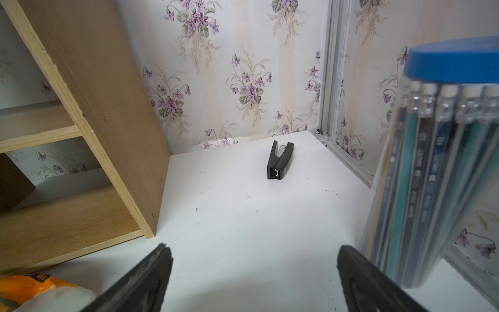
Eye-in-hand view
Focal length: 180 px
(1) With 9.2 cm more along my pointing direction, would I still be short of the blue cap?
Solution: Nope
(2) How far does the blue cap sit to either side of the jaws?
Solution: 10.9 cm to the right
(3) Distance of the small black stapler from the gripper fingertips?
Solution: 30.8 cm
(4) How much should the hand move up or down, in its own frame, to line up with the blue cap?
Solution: 8.8 cm up
